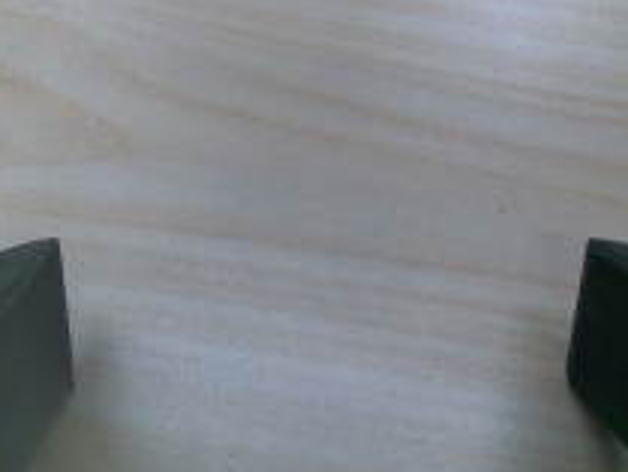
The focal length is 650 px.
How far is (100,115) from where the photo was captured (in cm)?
14.9

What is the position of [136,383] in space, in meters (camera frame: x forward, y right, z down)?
(0.123, -0.034, 0.028)

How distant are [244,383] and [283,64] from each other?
0.078 m

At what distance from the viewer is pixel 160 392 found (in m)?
0.122

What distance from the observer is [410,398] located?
0.410 feet

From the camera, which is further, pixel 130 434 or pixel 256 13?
pixel 256 13

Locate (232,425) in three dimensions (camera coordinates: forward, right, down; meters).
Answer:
(0.120, -0.015, 0.035)

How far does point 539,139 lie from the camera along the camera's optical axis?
15.2cm

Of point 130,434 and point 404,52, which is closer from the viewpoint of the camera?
point 130,434

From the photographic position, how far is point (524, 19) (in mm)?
168

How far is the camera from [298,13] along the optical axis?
16.5 cm

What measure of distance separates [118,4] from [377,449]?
0.124 meters

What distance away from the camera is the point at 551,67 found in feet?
0.530

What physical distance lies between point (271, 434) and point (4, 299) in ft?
0.199

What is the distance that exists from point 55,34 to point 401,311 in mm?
108

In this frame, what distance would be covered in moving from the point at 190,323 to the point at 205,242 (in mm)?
18

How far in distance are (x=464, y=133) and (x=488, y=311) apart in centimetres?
4.2

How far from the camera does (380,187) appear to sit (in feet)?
0.473

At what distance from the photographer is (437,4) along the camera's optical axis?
169mm

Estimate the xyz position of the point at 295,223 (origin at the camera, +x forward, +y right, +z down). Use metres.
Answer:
(0.139, -0.004, -0.003)
